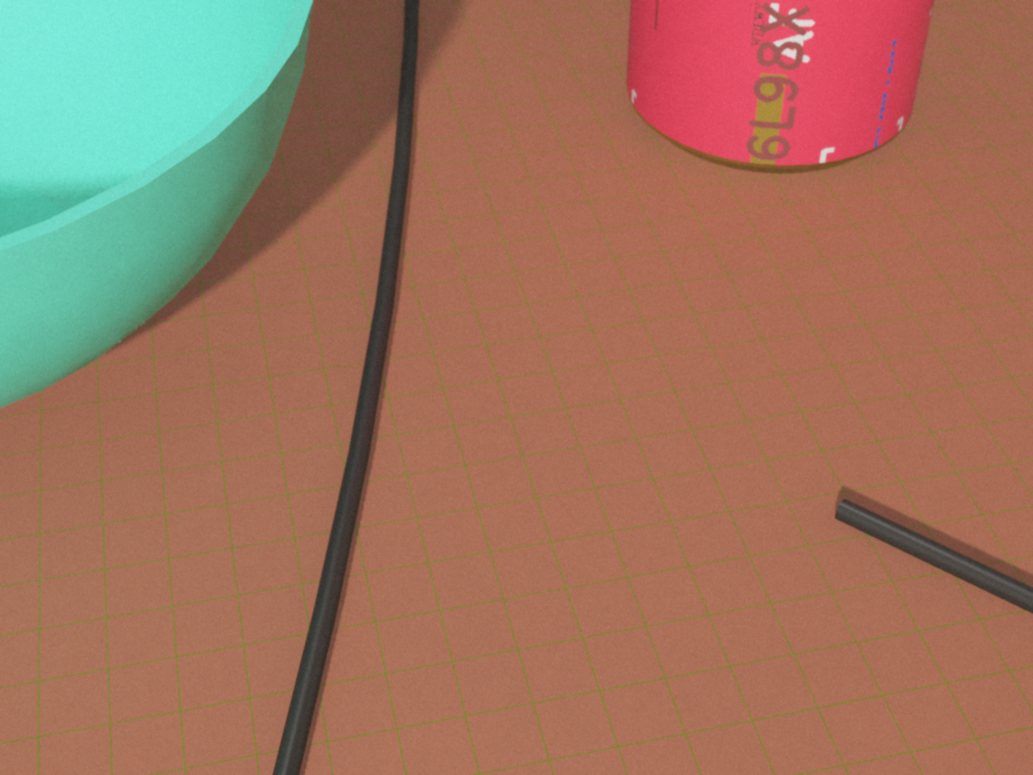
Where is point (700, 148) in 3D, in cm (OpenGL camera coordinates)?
(4.0, 5.2, -33.4)

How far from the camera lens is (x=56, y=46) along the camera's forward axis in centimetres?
33.7

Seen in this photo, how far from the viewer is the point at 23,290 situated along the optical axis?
22.1 cm

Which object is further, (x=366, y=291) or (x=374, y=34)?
(x=374, y=34)

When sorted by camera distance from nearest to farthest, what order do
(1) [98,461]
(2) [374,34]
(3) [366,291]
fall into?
(1) [98,461] → (3) [366,291] → (2) [374,34]

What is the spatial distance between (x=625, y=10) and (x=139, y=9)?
4.98 inches

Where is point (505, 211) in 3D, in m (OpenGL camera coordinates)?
(-0.002, 0.038, -0.327)

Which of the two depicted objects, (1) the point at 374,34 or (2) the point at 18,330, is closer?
(2) the point at 18,330

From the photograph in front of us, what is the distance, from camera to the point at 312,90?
0.363 metres

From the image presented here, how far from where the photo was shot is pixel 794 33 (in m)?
0.309

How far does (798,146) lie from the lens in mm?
327

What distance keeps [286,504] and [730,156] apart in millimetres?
130

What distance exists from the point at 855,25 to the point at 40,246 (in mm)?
173

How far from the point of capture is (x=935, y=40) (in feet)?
1.248

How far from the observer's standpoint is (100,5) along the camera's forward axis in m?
0.334

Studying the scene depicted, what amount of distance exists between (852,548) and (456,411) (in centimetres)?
7.5

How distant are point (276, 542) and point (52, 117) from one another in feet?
0.430

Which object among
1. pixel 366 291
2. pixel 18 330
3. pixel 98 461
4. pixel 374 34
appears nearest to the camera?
pixel 18 330

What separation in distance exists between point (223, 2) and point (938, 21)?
0.183m

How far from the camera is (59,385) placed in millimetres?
286

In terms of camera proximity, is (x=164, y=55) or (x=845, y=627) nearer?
(x=845, y=627)

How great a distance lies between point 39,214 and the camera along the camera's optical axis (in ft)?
1.047

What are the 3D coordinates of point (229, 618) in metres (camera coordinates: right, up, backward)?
(-0.046, -0.037, -0.244)
